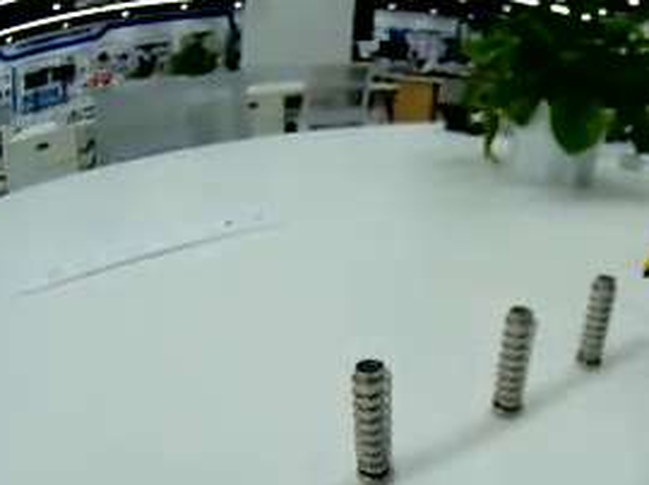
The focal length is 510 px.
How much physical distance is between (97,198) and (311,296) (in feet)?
1.709

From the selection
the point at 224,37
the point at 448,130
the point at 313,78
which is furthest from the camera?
the point at 224,37

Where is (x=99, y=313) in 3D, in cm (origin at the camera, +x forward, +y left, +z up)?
(38.3, 18.5, -4.6)

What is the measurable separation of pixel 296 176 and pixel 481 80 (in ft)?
1.069

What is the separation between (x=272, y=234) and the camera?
51.6 cm

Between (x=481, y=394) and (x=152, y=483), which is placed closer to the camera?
(x=152, y=483)

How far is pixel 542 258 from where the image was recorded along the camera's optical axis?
0.432m

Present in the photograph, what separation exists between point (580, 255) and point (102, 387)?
417mm

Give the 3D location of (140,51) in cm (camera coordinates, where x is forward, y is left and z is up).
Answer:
(603.2, 252.1, 248.7)

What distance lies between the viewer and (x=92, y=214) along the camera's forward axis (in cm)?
65.4

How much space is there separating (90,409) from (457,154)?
77.4 cm

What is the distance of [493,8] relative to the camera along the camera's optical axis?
608.4cm

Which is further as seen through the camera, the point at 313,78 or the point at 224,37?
the point at 224,37

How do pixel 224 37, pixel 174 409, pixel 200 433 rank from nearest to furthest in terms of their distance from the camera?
1. pixel 200 433
2. pixel 174 409
3. pixel 224 37

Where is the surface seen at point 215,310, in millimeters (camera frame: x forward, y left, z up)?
(370, 82, -46)

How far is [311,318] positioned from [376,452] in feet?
0.525

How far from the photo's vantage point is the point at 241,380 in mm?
287

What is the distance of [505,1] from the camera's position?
19.609 feet

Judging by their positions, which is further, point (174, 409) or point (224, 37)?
point (224, 37)

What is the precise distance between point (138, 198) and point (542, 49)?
0.592 metres

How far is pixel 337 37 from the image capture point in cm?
541.2

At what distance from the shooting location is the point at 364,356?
0.983ft

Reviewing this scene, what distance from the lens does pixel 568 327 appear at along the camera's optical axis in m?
0.316
